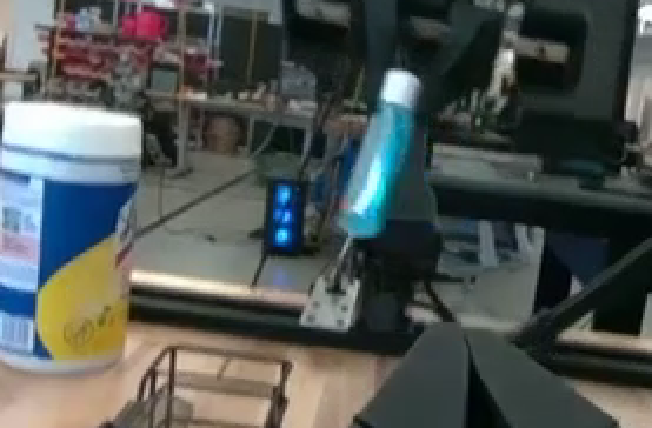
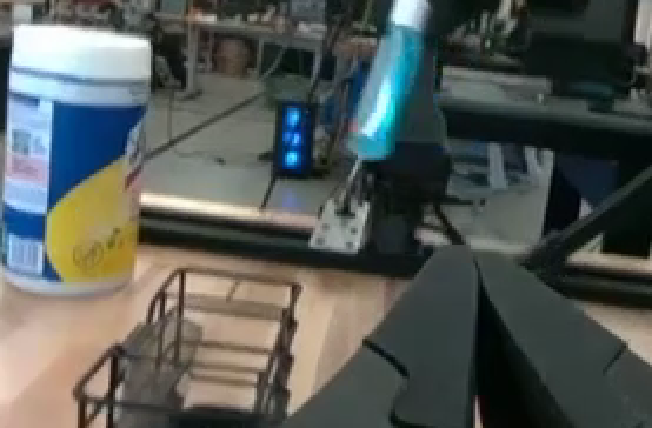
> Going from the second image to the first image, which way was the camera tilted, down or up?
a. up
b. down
a
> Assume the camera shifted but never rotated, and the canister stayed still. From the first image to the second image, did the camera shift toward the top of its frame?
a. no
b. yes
a
